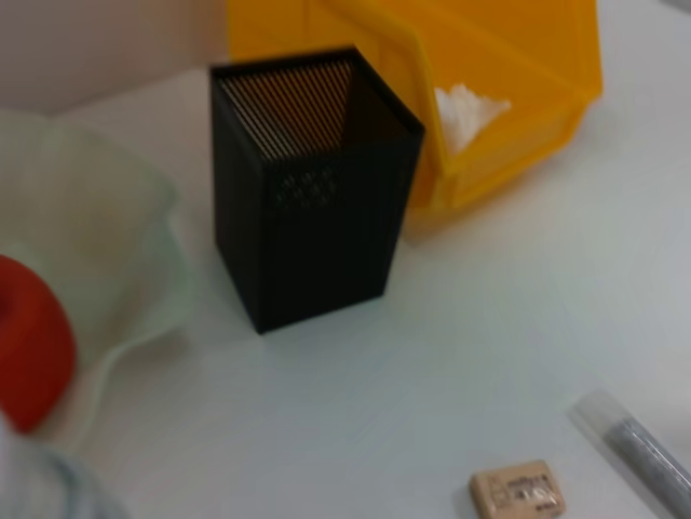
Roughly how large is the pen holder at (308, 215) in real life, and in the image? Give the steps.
Actual size ~ 12.6 cm
Opposite edges: (314, 52), (323, 313)
Size in the image = sqrt((323 - 314)**2 + (313 - 52)**2) = 261 px
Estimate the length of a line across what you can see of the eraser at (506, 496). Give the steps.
Actual size ~ 3.5 cm
Opposite edges: (473, 503), (558, 487)
Size in the image = sqrt((558 - 473)**2 + (503 - 487)**2) = 86 px
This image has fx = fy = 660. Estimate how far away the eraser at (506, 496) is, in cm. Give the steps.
Depth = focal length * actual size / size in the image = 660 * 3.5 / 86 = 26.9 cm
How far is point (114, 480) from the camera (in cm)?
26.7
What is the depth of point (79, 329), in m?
0.305
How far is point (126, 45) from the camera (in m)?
0.436
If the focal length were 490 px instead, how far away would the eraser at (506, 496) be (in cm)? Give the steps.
Depth = focal length * actual size / size in the image = 490 * 3.5 / 86 = 19.9 cm
